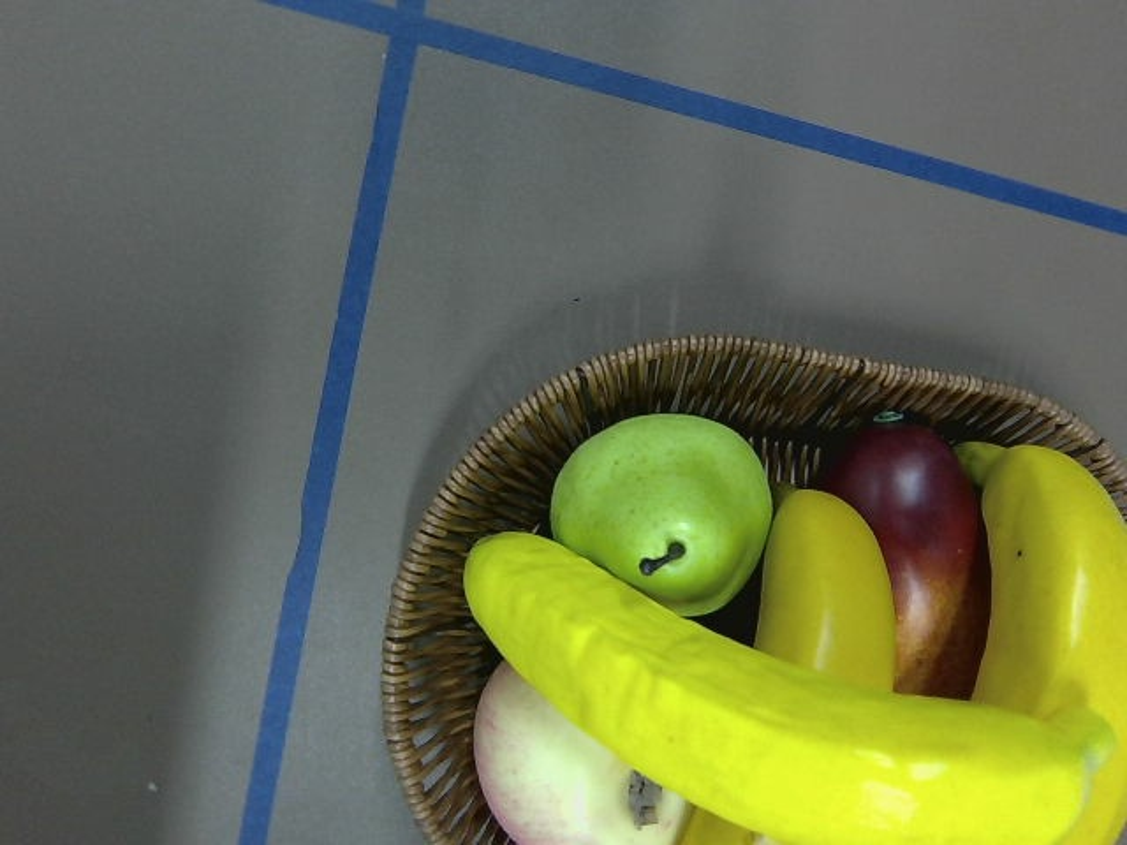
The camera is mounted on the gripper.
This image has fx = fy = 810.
1. To centre the wicker basket at (788, 396) in the photo, should the wicker basket at (788, 396) be slid left or right, as seen from the camera?
left
2. Which border of the image, right or left, is farther from the wicker basket at (788, 396)?
left
